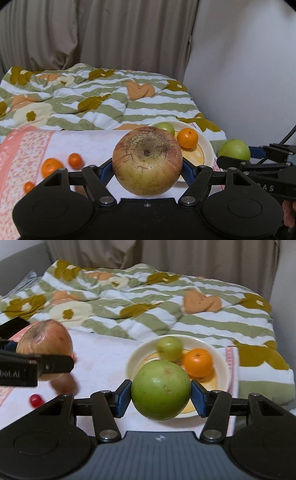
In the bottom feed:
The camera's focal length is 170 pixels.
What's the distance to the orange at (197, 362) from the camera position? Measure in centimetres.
31.5 centimetres
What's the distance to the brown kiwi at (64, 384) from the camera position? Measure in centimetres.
31.8 centimetres
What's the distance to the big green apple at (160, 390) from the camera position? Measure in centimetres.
11.3 centimetres
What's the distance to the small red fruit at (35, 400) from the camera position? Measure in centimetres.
29.8 centimetres
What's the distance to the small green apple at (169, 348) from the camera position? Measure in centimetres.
34.7 centimetres
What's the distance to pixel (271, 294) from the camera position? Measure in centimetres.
100.8 centimetres
